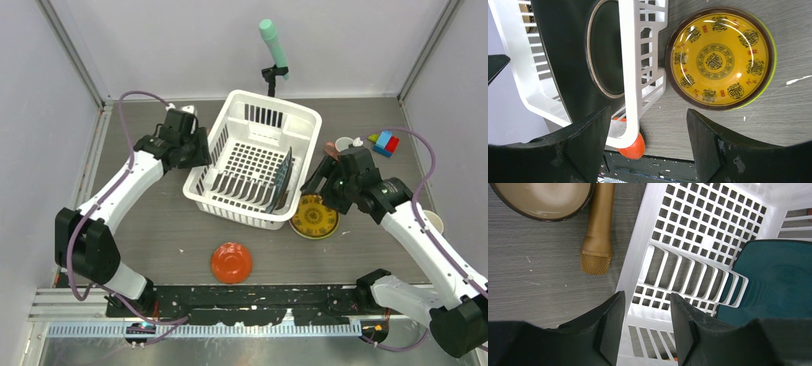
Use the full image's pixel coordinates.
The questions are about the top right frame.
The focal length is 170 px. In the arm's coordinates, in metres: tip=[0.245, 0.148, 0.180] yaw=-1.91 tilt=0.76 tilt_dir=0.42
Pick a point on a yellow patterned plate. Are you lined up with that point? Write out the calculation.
Yellow patterned plate: at (719, 59)
Going straight down, the gripper lands at: (699, 75)
Error right in the image ≈ 0.027 m
Error up in the image ≈ 0.029 m
Image right, in the arm's axes = (cos(yaw), sin(yaw)) = (cos(-1.91), sin(-1.91)) = (-0.333, -0.943)
Image up, in the arm's axes = (-sin(yaw), cos(yaw)) = (0.943, -0.333)
Move = error right × image right + error up × image up = 0.027 × (-0.333, -0.943) + 0.029 × (0.943, -0.333) = (0.018, -0.035) m
Goal = tip + move = (0.245, 0.148) + (0.018, -0.035) = (0.263, 0.113) m
Length of the move = √(0.018² + (-0.035)²) = 0.039 m
Lined up (within 0.02 m)? 0.039 ≥ 0.02, so no
